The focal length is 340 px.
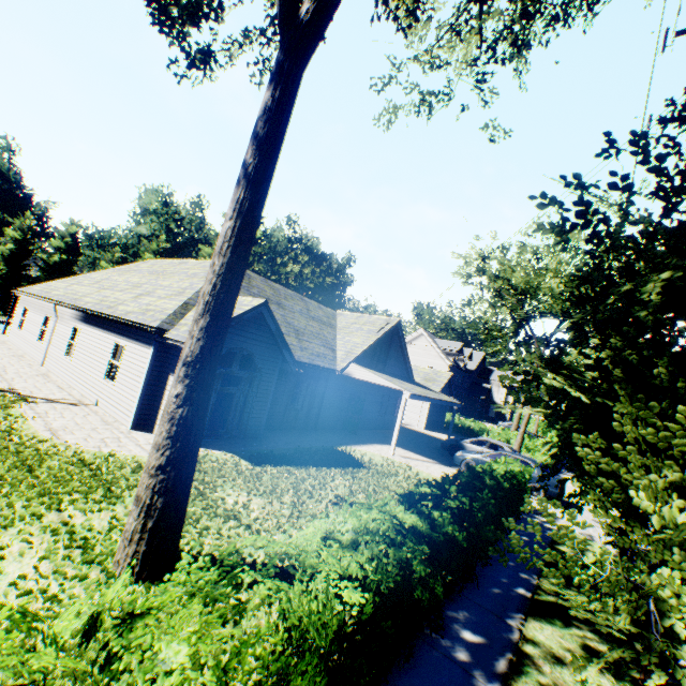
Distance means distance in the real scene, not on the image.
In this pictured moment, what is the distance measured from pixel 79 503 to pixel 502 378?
778cm

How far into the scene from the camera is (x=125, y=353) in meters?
12.5

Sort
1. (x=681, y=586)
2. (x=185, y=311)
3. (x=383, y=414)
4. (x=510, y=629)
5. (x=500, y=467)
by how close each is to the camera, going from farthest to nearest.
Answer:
(x=383, y=414)
(x=185, y=311)
(x=500, y=467)
(x=510, y=629)
(x=681, y=586)

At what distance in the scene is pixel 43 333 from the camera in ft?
63.3

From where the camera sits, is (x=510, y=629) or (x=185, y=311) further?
(x=185, y=311)

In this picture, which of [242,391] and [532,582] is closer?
[532,582]

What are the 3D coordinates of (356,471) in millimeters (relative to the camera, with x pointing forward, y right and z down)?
(12750, 498, 4761)

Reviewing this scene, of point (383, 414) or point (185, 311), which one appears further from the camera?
point (383, 414)

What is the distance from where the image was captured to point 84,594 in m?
4.43

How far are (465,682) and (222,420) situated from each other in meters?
10.7

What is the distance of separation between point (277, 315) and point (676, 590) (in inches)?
674

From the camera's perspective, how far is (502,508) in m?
8.85

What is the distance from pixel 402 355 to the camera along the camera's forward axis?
25.6 metres

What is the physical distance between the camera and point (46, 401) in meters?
12.0

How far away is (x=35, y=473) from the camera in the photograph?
22.6ft

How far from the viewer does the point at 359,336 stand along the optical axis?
22.3 metres

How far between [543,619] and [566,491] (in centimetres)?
1558

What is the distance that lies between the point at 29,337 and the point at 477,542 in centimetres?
2547

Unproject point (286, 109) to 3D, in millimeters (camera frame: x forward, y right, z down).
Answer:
(5363, -880, -3645)

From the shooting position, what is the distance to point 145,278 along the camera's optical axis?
18.9 metres

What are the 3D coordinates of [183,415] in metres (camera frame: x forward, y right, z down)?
(5.09, -2.36, 1.07)

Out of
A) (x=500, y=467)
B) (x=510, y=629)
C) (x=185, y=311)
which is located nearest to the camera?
(x=510, y=629)

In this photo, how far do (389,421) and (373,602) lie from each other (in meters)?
22.5
